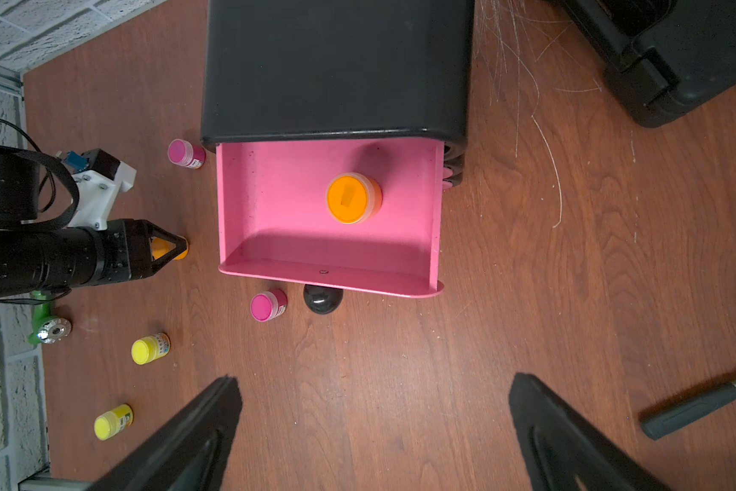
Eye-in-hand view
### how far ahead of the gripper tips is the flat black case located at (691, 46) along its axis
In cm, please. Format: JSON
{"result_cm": 19.8}

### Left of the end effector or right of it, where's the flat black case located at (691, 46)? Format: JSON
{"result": "right"}

